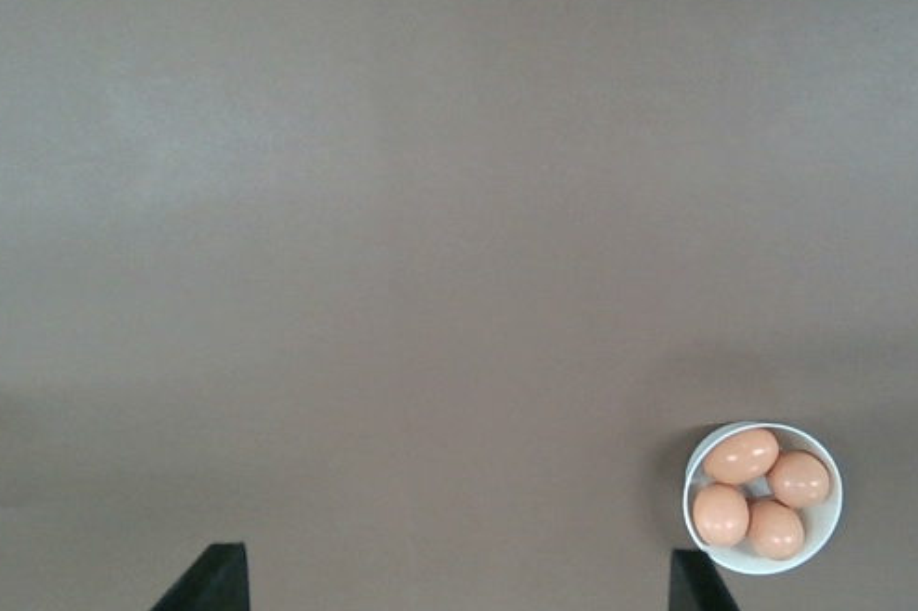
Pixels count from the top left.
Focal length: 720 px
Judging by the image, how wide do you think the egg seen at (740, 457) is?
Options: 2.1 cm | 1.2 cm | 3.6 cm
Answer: 3.6 cm
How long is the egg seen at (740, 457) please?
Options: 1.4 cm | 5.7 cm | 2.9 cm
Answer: 5.7 cm
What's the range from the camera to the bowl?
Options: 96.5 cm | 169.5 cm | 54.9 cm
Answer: 54.9 cm
